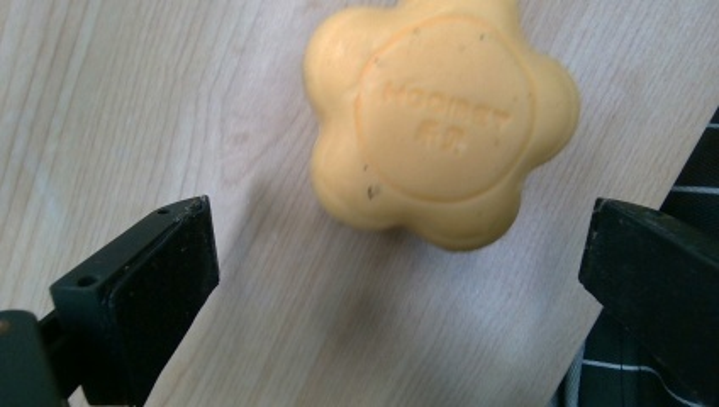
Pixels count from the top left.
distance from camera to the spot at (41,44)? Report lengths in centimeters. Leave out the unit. 10.4
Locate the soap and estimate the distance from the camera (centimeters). (441,119), 7.4 cm
